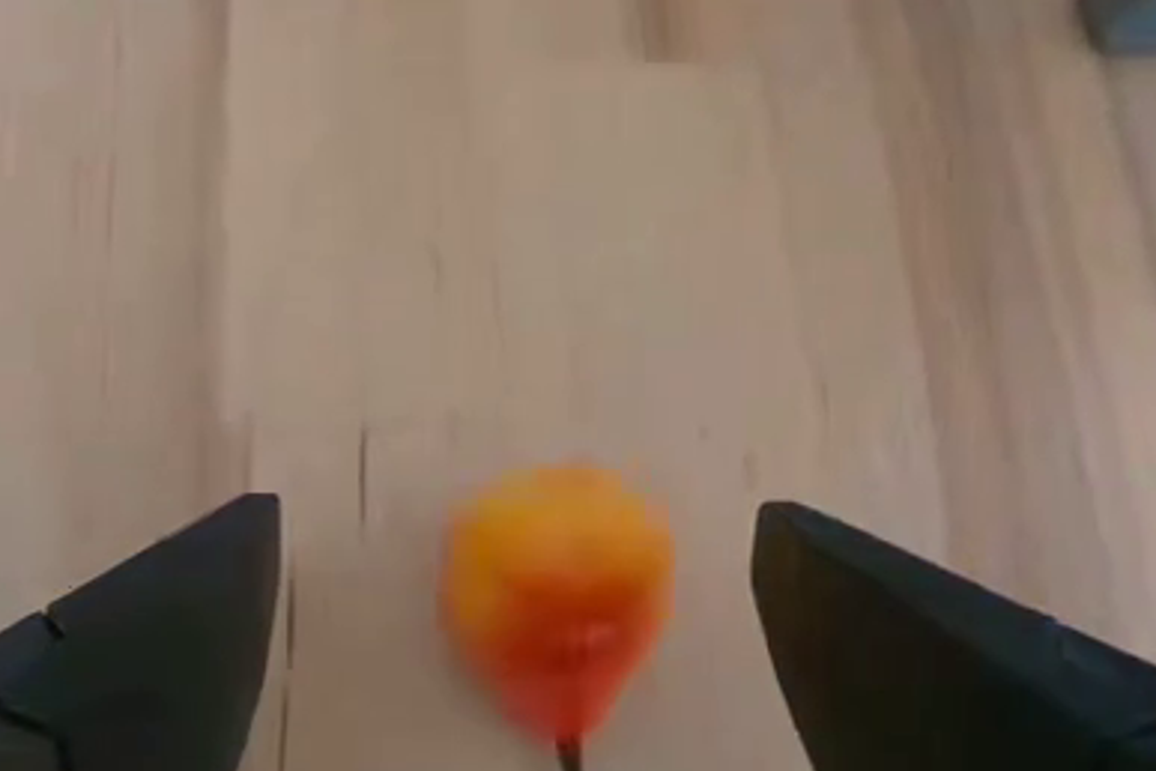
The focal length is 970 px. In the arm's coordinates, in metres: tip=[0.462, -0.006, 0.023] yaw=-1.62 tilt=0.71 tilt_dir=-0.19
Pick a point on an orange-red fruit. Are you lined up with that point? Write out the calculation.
Orange-red fruit: pixel (557, 590)
Spot straight below the gripper: (525, 542)
Offset right in the picture: about 0.004 m
Offset up in the picture: about -0.006 m
Picture right, in the arm's axes = (cos(yaw), sin(yaw)) = (cos(-1.62), sin(-1.62)) = (-0.049, -0.999)
Picture up, in the arm's axes = (-sin(yaw), cos(yaw)) = (0.999, -0.049)
Move = offset right * picture right + offset up * picture up = 0.004 * (-0.049, -0.999) + (-0.006) * (0.999, -0.049) = (-0.006, -0.004) m
New position = tip + move = (0.462, -0.006) + (-0.006, -0.004) = (0.456, -0.010) m
Distance to move = sqrt((-0.006)^2 + (-0.004)^2) = 0.007 m
Lined up (within 0.02 m)? 0.007 < 0.02, so yes
